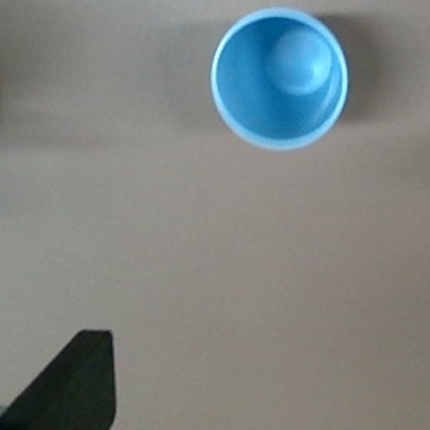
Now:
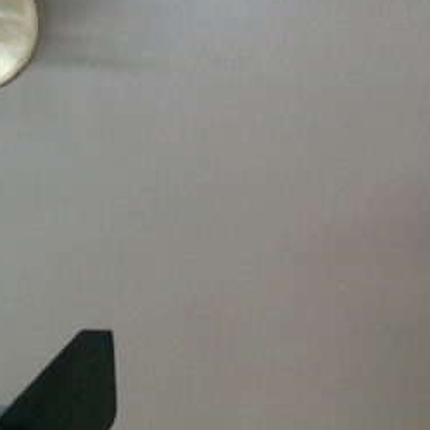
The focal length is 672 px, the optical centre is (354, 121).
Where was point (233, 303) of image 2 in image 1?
[253, 408]
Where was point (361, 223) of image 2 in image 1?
[398, 307]
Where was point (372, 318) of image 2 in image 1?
[419, 414]
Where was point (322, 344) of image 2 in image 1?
out of view
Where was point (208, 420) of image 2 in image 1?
out of view
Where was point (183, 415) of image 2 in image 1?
out of view
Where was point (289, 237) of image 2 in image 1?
[312, 329]
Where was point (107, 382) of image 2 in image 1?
on the gripper
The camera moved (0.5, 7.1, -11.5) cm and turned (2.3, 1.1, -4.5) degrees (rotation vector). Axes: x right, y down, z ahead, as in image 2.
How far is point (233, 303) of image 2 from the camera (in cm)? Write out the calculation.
Same point in image 1: (253, 408)
Lens distortion: small
With the camera's turn undone = (253, 408) rotated by (-2.3, -1.1, 4.5) degrees = (214, 432)
Shift in y = 432 - 303 = 129 px
Pixels from centre = 432 - 121 = 311 px
Depth = (focal length * move down - pixels from centre * move ahead) / shift = (672 * 7.1 - 311 * (-11.5)) / 129 = (4771.2 - (-3576.5)) / 129 = 8347.7 / 129 = 64.7 cm
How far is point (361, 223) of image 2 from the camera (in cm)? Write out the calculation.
Same point in image 1: (398, 307)
Lens distortion: small
With the camera's turn undone = (398, 307) rotated by (-2.3, -1.1, 4.5) degrees = (370, 339)
Shift in y = 339 - 223 = 116 px
Pixels from centre = 339 - 121 = 218 px
Depth = (focal length * move down - pixels from centre * move ahead) / shift = (672 * 7.1 - 218 * (-11.5)) / 116 = (4771.2 - (-2507)) / 116 = 7278.2 / 116 = 62.7 cm
